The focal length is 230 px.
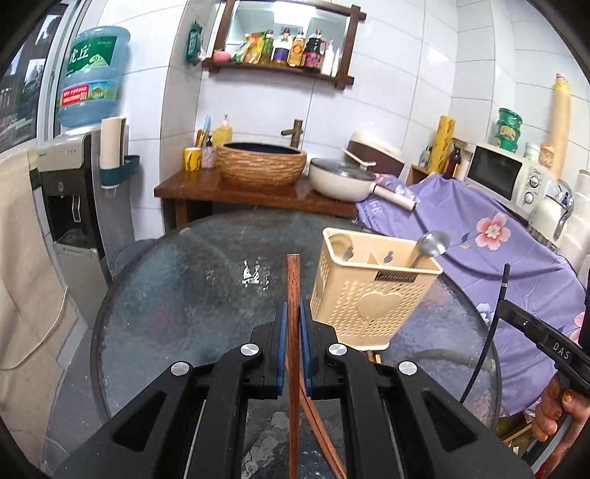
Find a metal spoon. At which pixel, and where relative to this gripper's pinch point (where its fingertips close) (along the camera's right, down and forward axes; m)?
(430, 245), offset (0.178, -0.038, 0.129)

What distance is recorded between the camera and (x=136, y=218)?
83.3cm

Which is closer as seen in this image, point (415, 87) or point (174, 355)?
point (174, 355)

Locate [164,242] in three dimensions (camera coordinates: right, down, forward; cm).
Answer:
(-29.0, -1.2, 44.6)

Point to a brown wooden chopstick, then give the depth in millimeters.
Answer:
(293, 295), 117 millimeters

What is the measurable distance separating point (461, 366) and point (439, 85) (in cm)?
152.4

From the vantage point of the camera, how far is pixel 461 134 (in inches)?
37.17

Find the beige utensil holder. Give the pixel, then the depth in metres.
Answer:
(369, 295), 0.232 metres

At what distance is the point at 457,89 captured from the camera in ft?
2.89

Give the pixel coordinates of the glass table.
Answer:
(184, 295)

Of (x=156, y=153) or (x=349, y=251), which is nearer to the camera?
(x=349, y=251)

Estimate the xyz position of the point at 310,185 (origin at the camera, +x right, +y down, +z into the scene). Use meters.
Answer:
(0.072, -0.282, 0.998)

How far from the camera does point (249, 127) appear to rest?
3.445 ft

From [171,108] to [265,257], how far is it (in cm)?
76.2

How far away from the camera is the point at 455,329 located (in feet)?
1.16

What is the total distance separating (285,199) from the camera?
0.79 meters

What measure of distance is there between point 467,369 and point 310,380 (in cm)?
40.2

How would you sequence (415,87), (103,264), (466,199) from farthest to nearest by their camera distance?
(415,87) → (466,199) → (103,264)

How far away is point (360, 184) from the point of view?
0.80m

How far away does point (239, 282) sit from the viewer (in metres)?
0.39

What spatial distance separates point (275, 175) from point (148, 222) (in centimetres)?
60.2
